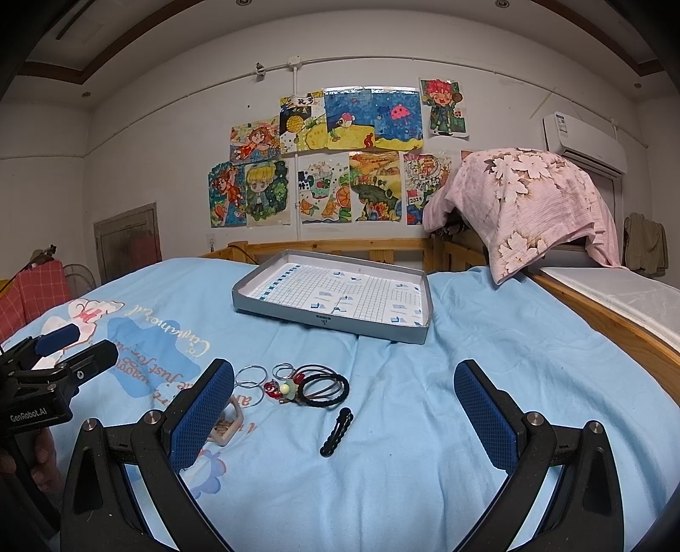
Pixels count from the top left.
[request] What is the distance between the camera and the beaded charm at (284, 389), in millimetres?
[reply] 273 millimetres
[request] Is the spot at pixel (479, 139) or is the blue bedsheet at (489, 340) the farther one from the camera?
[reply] the spot at pixel (479, 139)
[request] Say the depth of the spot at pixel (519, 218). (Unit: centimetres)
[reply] 46.9 centimetres
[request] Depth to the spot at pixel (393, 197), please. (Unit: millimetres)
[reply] 1243 millimetres
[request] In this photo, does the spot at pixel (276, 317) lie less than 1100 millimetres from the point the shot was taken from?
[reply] yep
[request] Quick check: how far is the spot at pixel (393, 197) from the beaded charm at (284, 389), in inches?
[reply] 45.9 inches
